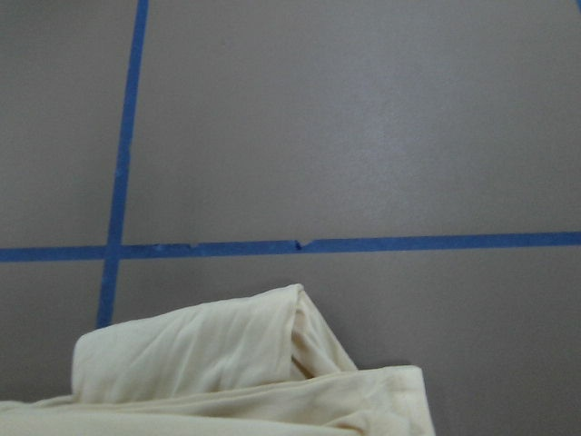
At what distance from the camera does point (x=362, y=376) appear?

25.0 cm

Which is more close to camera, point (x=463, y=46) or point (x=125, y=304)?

Point (x=125, y=304)

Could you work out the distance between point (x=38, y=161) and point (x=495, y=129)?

34.9 cm

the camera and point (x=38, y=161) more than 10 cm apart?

Yes

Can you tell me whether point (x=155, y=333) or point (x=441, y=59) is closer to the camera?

Point (x=155, y=333)

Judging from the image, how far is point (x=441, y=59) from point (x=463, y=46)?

2.5 cm

